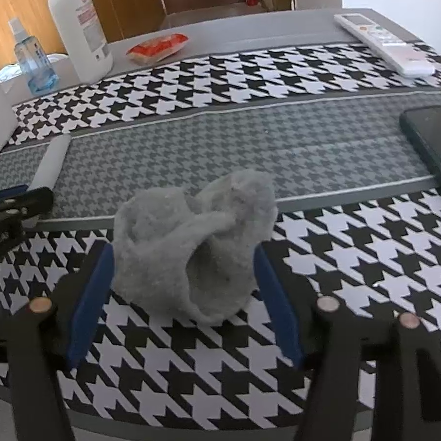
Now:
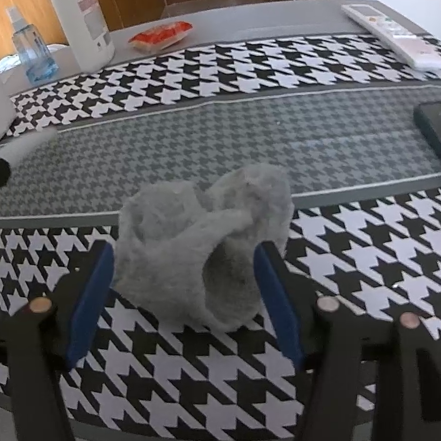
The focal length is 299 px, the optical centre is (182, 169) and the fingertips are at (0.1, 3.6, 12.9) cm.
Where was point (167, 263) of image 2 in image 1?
[156, 261]
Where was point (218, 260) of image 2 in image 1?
[205, 259]
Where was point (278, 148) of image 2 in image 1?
[265, 155]
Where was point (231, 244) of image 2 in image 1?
[216, 243]
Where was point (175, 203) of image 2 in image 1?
[166, 207]
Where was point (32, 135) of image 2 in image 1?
[33, 144]
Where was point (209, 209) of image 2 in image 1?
[197, 212]
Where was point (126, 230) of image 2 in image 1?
[120, 232]
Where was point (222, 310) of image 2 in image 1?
[208, 305]
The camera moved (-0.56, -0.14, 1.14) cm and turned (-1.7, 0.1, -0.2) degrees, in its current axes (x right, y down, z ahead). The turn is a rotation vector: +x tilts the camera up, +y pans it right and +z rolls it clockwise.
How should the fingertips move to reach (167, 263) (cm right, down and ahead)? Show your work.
Same point in image 1: (156, 261)
Lens distortion: small
With the camera's turn undone = (156, 261) rotated by (1.7, -0.1, 0.2) degrees = (155, 251)
Disparity in x = 155 - 167 = -12 px
Pixels from centre = 155 - 182 = -27 px
Depth = (focal length * move right - pixels from centre * move ahead) / disparity = (299 * (-0.56) - (-27) * 1.14) / (-12) = (-167.44 - (-30.78)) / (-12) = -136.66 / (-12) = 11.4 cm
Right of the camera ~ -0.6 cm
Down from the camera ~ 3.7 cm
Offset = (right, down, depth) - fingertips = (-0.6, 3.7, 11.4) - (0.1, 3.6, 12.9) = (-0.7, 0.1, -1.5) cm
Between the fingers? yes
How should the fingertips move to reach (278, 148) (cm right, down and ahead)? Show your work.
Same point in image 1: (265, 155)
Lens distortion: too large to triangulate
Estimated depth ~ 18.3 cm
Right of the camera = (x - centre x) * depth / focal length = (278 - 182) * 18.3 / 299 = 5.9 cm
Down from the camera = (y - centre y) * depth / focal length = (148 - 169) * 18.3 / 299 = -1.3 cm
Offset = (right, down, depth) - fingertips = (5.9, -1.3, 18.3) - (0.1, 3.6, 12.9) = (5.8, -4.9, 5.4) cm
Between the fingers? no
